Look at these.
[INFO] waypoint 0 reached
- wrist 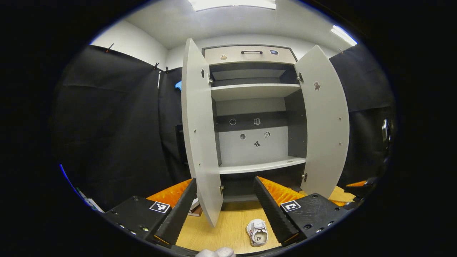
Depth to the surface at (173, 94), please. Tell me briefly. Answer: The camera is 940 millimeters from the surface at (173, 94).
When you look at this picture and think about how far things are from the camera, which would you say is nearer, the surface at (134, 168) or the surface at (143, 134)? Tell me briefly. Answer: That would be the surface at (134, 168).
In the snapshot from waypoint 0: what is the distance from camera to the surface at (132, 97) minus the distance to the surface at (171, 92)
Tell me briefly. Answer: Close to -331 millimeters.
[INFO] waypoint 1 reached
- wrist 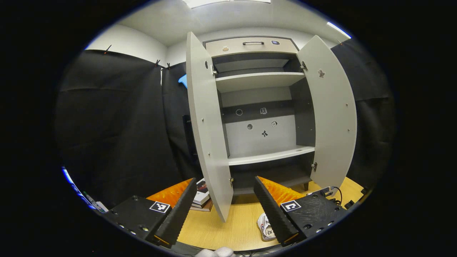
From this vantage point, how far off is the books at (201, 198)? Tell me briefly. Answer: Depth: 494 millimeters.
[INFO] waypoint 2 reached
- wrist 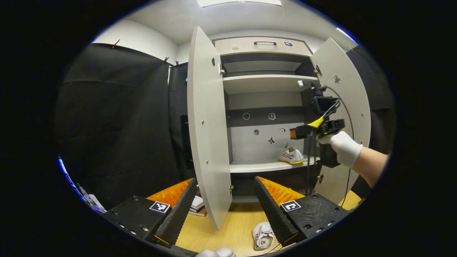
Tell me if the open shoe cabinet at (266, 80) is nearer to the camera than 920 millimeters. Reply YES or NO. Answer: YES
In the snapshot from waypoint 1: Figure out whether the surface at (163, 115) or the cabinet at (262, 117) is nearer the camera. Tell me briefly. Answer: Closer: the cabinet at (262, 117)
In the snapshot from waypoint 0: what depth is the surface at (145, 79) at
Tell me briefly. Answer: Maybe 709 millimeters.
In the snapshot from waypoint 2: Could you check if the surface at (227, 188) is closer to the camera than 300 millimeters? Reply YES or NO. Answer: NO
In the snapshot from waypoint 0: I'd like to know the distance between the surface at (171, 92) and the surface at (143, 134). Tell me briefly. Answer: roughly 520 millimeters
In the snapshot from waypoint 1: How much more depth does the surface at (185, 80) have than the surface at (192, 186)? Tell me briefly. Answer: The gap is 795 millimeters.
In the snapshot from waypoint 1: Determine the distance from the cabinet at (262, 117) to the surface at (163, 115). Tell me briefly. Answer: Somewhere around 810 millimeters.
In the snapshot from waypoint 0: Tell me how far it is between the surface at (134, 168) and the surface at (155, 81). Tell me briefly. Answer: Close to 866 millimeters.
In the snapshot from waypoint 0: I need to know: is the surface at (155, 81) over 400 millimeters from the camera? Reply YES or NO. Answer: YES
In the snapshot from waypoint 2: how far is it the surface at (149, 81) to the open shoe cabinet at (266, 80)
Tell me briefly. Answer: roughly 852 millimeters
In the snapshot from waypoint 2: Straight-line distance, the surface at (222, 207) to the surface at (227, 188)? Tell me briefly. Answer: Somewhere around 98 millimeters.
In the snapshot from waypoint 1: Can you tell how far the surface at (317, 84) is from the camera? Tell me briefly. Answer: It's 340 millimeters away.
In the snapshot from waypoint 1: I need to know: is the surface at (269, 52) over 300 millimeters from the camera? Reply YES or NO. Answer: YES
